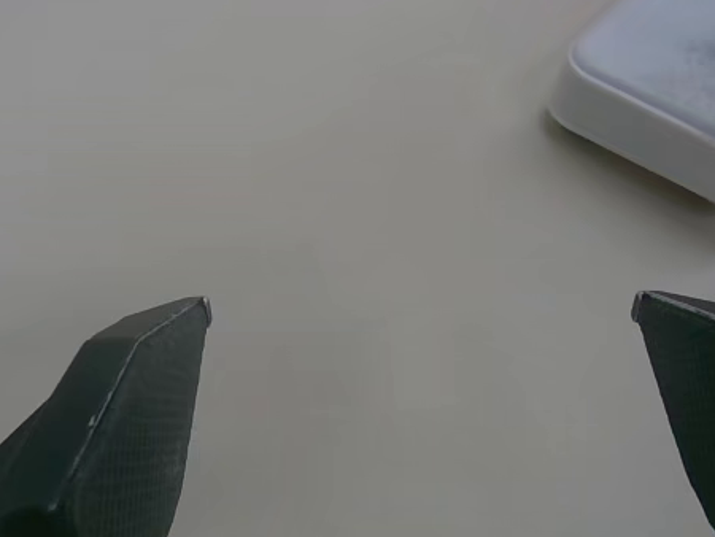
Query: From the camera, how far is the surface at (682, 96)?
Result: Roughly 191 millimeters from the viewpoint.
Query: Say the depth of the surface at (685, 363).
Result: Maybe 86 millimeters.
Query: Any idea how far the surface at (102, 466) is from the surface at (634, 92)?
Result: It's about 187 millimeters.
Query: Camera distance of the surface at (159, 521)?
Result: Maybe 74 millimeters.
Query: Give the depth of the surface at (671, 321) relative to the camera.
Result: Its depth is about 90 millimeters.
Query: Estimate how far the surface at (690, 324) lies from the surface at (671, 321) in the physical scene.
Result: Roughly 5 millimeters.
Query: How much extra distance from the camera does the surface at (690, 324) have compared with the surface at (102, 466)?
Result: Roughly 24 millimeters.
